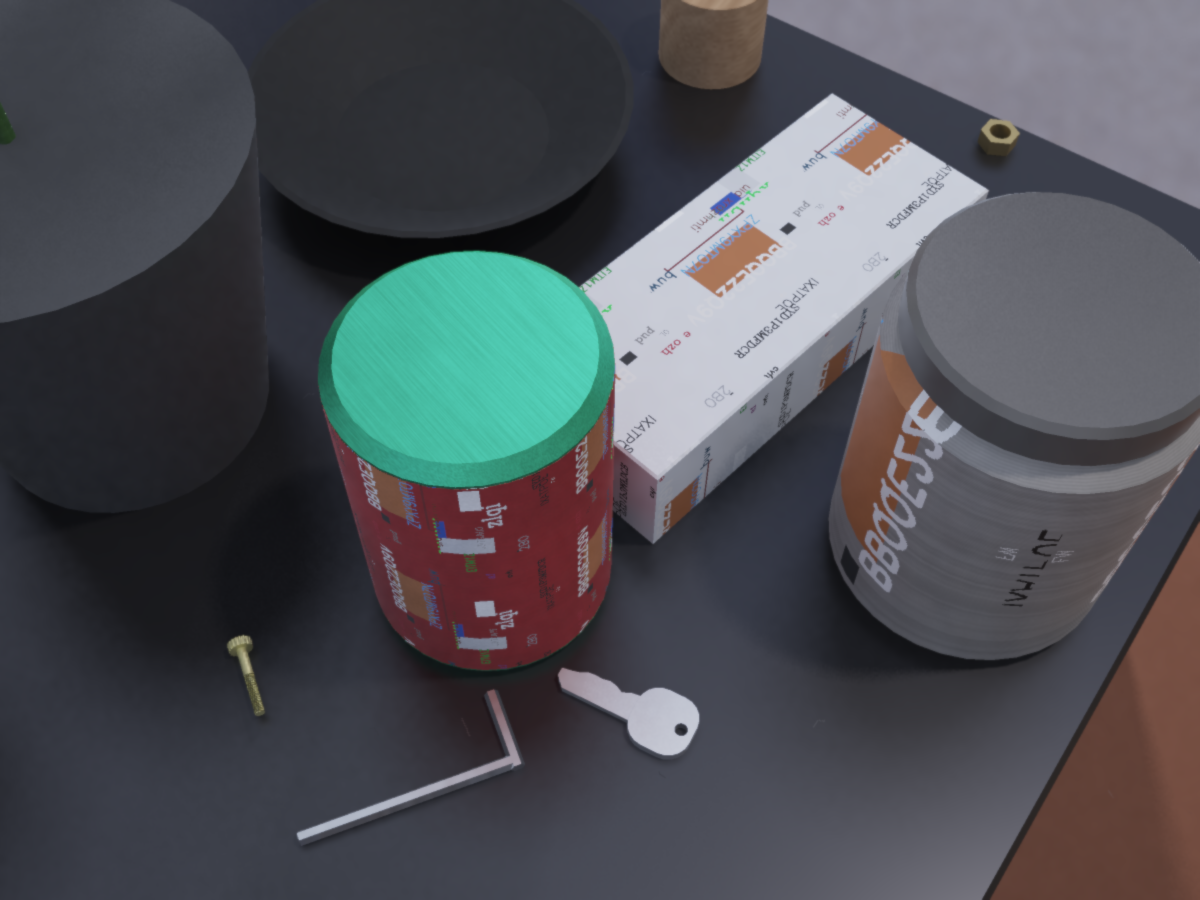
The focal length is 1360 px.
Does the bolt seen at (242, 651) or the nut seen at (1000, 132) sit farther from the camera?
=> the nut
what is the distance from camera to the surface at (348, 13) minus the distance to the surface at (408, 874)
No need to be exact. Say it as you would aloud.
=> seventeen centimetres
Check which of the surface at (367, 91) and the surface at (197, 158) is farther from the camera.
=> the surface at (367, 91)
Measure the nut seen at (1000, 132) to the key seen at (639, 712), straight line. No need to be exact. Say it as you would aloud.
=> twenty-eight centimetres
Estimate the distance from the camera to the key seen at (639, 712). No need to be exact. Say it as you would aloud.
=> forty centimetres
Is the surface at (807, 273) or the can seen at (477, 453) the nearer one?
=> the can seen at (477, 453)
